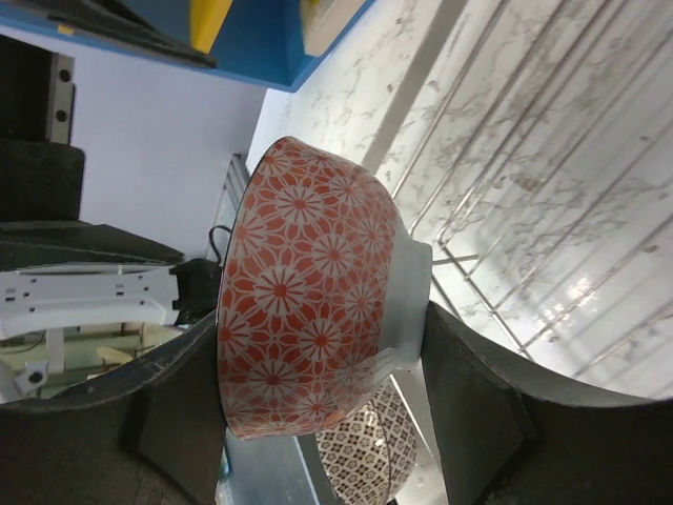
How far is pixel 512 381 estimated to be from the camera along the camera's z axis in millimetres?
78

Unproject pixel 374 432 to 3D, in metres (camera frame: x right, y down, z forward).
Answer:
(0.039, 0.175, 0.401)

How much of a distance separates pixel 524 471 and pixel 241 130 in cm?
77.8

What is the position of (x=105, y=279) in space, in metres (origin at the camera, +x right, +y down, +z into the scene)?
(-0.272, 0.031, 0.485)

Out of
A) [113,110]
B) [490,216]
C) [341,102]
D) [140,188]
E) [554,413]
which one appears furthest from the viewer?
[140,188]

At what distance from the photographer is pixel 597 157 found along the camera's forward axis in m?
0.240

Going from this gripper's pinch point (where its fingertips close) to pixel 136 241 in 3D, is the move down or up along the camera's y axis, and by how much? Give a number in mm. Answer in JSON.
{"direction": "up", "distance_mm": 27}

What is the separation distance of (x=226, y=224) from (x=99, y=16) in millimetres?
682

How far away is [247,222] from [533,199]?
0.746ft

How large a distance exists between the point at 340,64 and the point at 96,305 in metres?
0.397

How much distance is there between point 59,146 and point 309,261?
0.564 feet

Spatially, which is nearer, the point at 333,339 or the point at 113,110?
the point at 333,339

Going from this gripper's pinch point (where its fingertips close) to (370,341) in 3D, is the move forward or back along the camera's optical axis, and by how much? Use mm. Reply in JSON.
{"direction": "back", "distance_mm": 31}

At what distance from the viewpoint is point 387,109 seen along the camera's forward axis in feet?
1.324

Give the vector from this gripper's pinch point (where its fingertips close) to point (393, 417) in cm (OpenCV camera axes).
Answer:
(4.9, 11.0, 17.8)

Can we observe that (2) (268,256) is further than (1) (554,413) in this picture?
Yes

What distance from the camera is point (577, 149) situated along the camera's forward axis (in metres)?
0.250

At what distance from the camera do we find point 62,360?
85.2 cm

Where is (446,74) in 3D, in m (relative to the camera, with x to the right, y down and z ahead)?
(0.093, -0.149, 0.339)

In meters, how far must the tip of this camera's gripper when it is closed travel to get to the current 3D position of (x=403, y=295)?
0.033

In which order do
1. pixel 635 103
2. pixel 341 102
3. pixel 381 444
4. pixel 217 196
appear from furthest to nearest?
pixel 217 196, pixel 341 102, pixel 381 444, pixel 635 103

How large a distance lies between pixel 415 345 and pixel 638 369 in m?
0.169

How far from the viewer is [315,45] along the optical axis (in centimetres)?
47.0

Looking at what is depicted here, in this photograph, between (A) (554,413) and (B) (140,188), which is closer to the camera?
(A) (554,413)

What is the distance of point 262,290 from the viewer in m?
0.108

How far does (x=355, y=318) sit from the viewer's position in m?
0.114

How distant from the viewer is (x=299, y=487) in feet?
1.822
